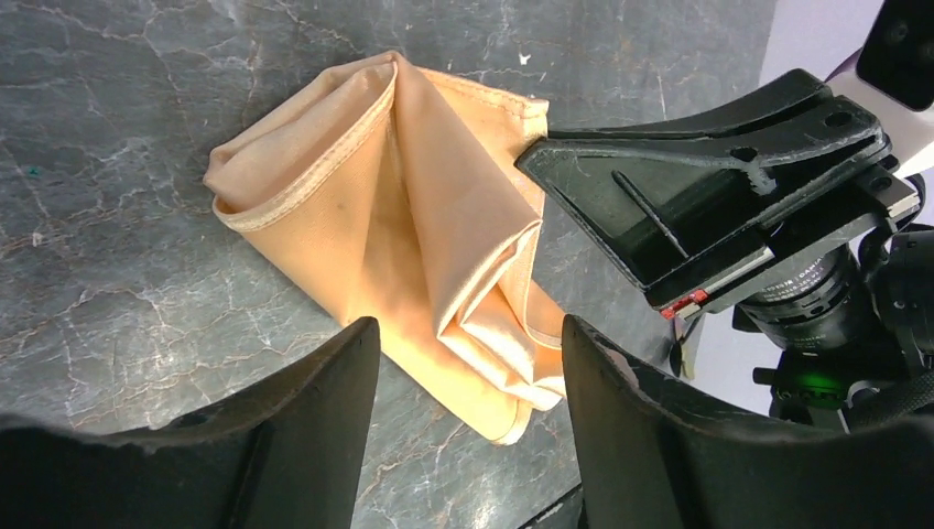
Within 20 millimeters, is the end effector aimed at the cloth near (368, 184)?
no

How far to go forward till I'm level with the cloth in millimetres?
52

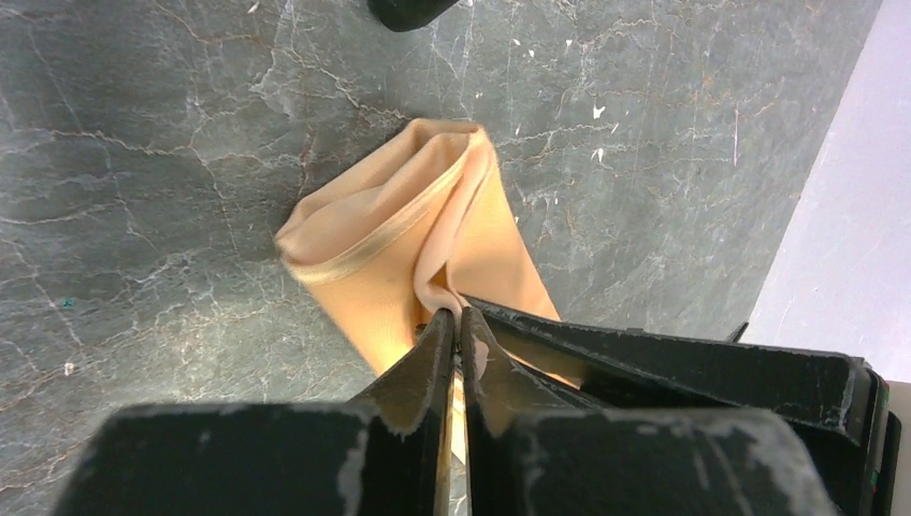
Within 50 millimeters, is the end effector aimed at the cloth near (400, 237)?
yes

How far to go forward till I'm level with the cloth in millimetres?
18

